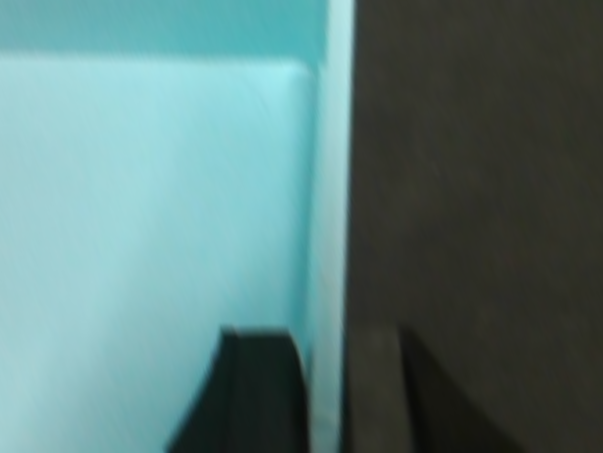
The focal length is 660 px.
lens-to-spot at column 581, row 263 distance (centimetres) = 46
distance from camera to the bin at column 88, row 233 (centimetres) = 22
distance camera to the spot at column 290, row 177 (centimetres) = 23
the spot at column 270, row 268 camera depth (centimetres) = 22
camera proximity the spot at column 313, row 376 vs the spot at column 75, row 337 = spot at column 313, row 376
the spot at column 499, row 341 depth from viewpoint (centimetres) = 44
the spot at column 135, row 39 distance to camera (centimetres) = 22
